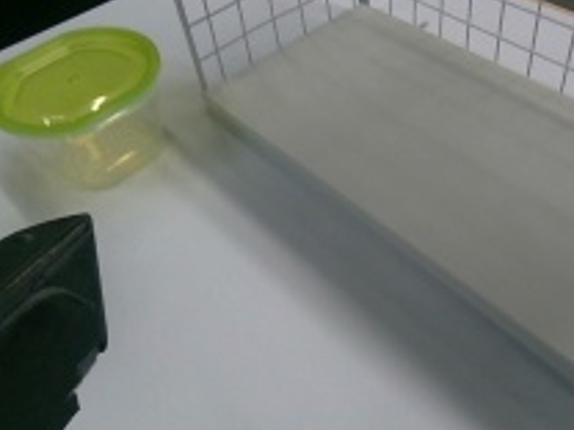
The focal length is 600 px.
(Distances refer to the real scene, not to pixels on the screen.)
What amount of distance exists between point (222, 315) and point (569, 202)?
18.8cm

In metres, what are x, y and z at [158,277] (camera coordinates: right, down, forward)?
(-0.068, 0.033, 0.332)

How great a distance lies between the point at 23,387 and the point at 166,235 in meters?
0.282

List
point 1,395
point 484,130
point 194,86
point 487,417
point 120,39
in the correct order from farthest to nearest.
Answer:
1. point 194,86
2. point 120,39
3. point 484,130
4. point 487,417
5. point 1,395

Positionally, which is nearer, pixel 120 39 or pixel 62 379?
pixel 62 379

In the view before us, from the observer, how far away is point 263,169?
0.372 meters

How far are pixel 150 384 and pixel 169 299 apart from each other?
47mm

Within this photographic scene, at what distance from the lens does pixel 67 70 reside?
14.85 inches

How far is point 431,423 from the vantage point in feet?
0.836

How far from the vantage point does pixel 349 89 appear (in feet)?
1.269

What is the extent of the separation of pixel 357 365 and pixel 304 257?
0.226 feet

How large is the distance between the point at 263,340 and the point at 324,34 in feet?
0.792

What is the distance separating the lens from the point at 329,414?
26.6 centimetres

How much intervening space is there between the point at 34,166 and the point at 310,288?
21.3 cm

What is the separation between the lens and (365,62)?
15.91 inches

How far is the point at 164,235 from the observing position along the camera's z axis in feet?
1.150

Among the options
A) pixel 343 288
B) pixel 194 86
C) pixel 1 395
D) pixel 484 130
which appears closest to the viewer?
pixel 1 395

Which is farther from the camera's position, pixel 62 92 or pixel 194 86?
pixel 194 86

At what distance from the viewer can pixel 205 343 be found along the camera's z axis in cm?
30.0

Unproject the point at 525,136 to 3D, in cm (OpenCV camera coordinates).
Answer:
(13.8, -4.5, 33.5)

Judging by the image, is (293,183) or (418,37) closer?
(293,183)

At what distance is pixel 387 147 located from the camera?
34.7 cm

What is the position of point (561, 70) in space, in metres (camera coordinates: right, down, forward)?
(0.188, -0.099, 0.394)
